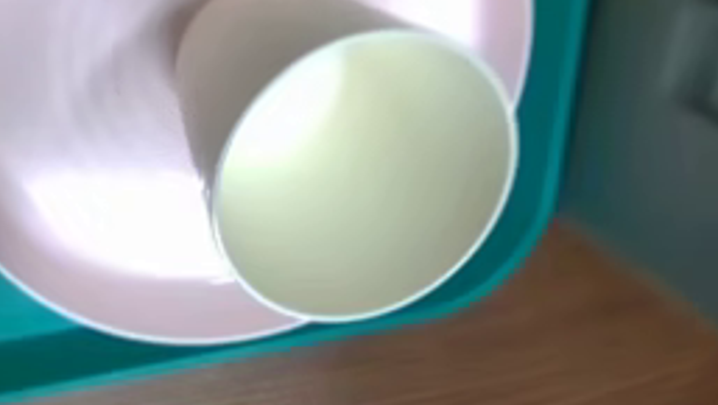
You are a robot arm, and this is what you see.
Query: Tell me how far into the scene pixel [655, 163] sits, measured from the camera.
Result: Its depth is about 29.5 cm.
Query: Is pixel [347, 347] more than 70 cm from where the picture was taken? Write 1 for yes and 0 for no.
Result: 0
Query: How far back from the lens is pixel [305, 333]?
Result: It's 32.6 cm away.
